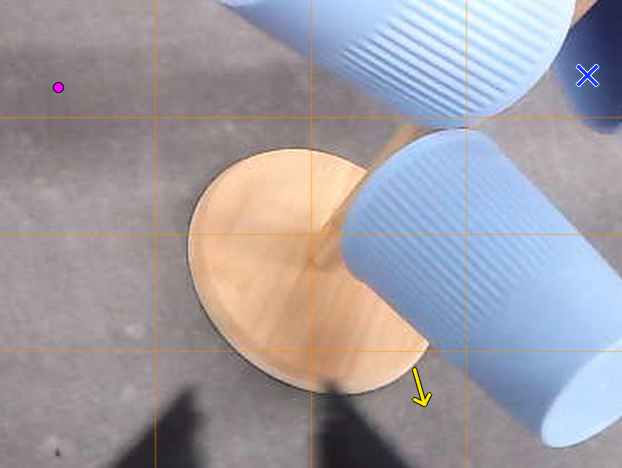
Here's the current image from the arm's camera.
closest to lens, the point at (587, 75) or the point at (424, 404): the point at (587, 75)
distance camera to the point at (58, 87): 0.442 metres
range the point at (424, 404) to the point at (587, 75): 0.194 metres
